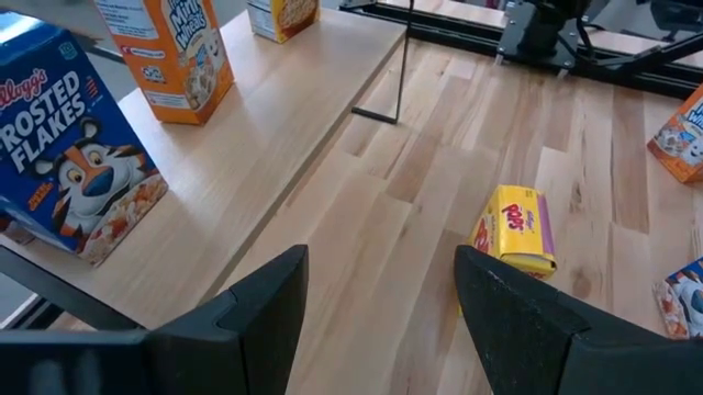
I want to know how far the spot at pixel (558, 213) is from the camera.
around 17.0 inches
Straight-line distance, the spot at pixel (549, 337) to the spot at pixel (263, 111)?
around 11.8 inches
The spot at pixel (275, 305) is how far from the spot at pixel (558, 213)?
around 17.5 inches
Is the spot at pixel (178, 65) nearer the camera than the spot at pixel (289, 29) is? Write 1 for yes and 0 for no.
1
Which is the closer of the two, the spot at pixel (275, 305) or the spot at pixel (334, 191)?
the spot at pixel (275, 305)
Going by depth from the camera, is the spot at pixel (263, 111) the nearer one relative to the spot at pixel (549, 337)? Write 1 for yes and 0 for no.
0
